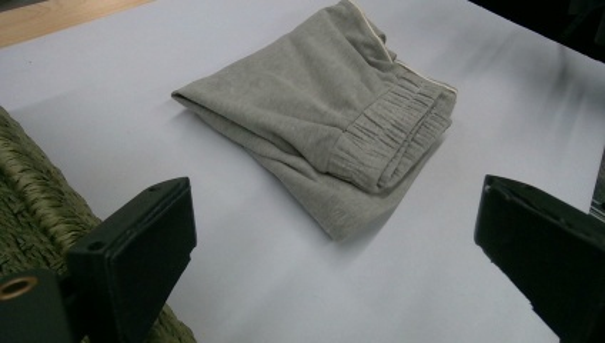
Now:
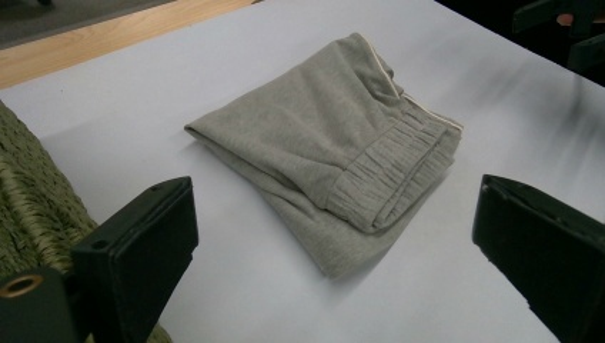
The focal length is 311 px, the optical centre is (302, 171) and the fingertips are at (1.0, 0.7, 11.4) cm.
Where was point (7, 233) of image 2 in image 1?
out of view
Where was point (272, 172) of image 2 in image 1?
[269, 136]
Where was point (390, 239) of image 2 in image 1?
[394, 200]
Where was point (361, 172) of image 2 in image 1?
[362, 133]
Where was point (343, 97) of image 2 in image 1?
[336, 62]
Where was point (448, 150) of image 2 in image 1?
[445, 112]
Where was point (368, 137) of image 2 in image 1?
[366, 100]
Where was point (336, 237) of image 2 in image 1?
[341, 197]
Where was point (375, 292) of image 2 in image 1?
[384, 252]
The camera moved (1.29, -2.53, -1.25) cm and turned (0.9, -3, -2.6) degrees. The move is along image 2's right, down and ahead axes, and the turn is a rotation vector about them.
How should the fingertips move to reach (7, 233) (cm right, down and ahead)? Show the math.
In image 1: out of view, so can't triangulate
Depth by eye ≈ 21.4 cm
Right of the camera ≈ -20.5 cm
Down from the camera ≈ 4.3 cm
From the fingertips = (right, down, depth) − fingertips = (-20.5, 4.3, 21.4) − (1.0, 0.7, 11.4) = (-21.5, 3.6, 10.0) cm
Would the fingertips close on that exact spot? no
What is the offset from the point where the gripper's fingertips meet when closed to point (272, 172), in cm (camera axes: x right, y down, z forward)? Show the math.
In image 1: (269, 136)
Lens distortion: small
With the camera's turn undone = (269, 136) rotated by (-0.9, 3, 2.6) degrees = (287, 140)
Shift in y = 140 − 172 = -32 px
Pixels from centre = 140 − 171 = -31 px
Depth = (focal length × move down − pixels from centre × move ahead) ÷ shift = (311 × (-2.53) − (-31) × (-1.25)) ÷ (-32) = (-786.83 − 38.75) ÷ (-32) = -825.58 ÷ (-32) = 25.8 cm
Right of the camera = (x − centre x) × depth ÷ focal length = (272 − 302) × 25.8 ÷ 311 = -2.5 cm
Down from the camera = (y − centre y) × depth ÷ focal length = (172 − 171) × 25.8 ÷ 311 = 0.1 cm
From the fingertips = (right, down, depth) − fingertips = (-2.5, 0.1, 25.8) − (1.0, 0.7, 11.4) = (-3.5, -0.6, 14.4) cm
Would the fingertips close on that exact spot? no
